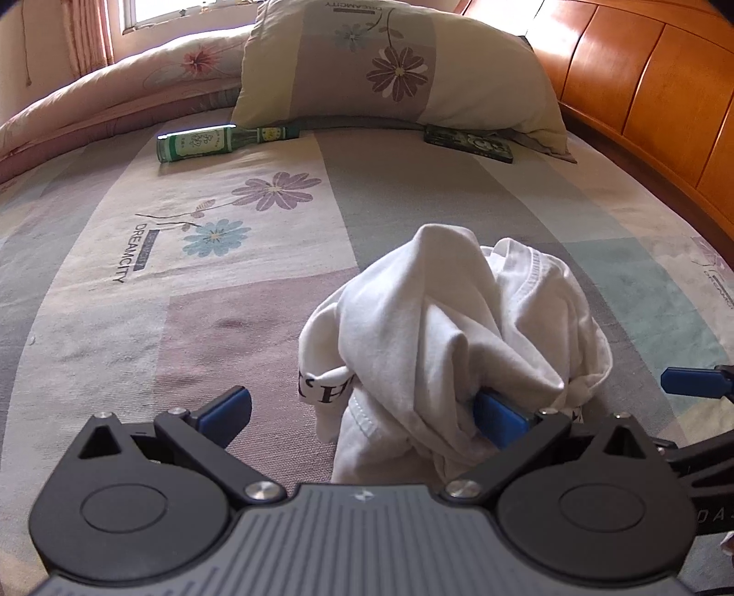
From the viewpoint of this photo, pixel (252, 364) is 8.8 in away.
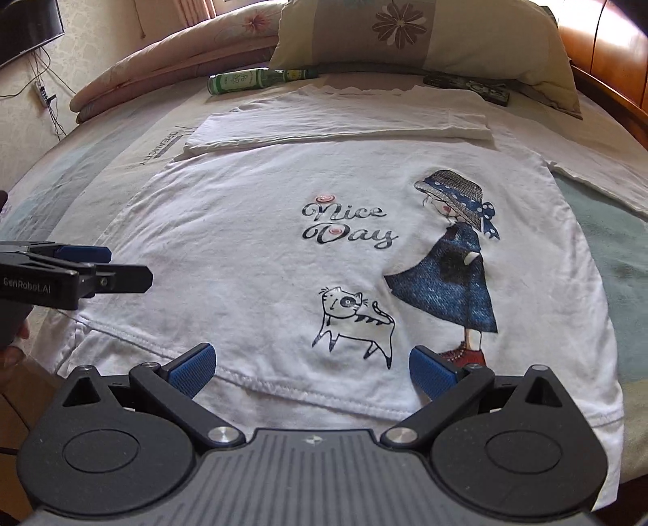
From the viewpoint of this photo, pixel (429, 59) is 16.9 in away.
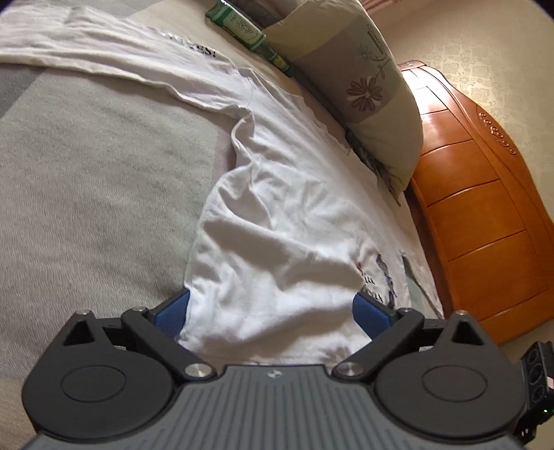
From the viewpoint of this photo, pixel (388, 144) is 26.1 in away.
